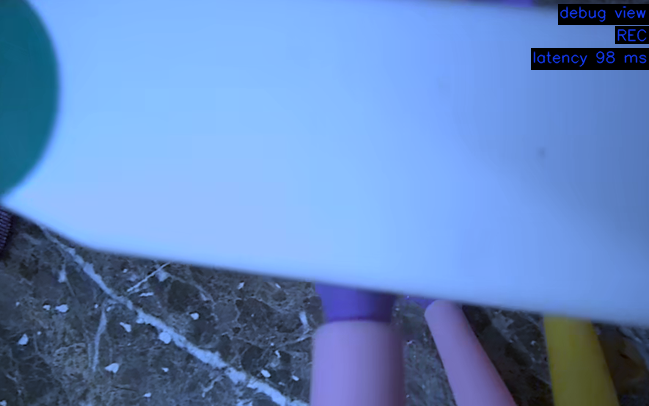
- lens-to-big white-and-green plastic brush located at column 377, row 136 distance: 6 centimetres
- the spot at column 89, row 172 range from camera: 6 centimetres
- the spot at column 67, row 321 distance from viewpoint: 30 centimetres
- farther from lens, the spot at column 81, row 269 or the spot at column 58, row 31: The spot at column 81, row 269
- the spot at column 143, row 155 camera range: 6 centimetres
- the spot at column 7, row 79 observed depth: 7 centimetres
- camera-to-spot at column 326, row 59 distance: 6 centimetres
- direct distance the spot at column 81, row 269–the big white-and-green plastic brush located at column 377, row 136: 30 centimetres
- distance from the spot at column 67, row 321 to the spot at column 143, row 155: 29 centimetres
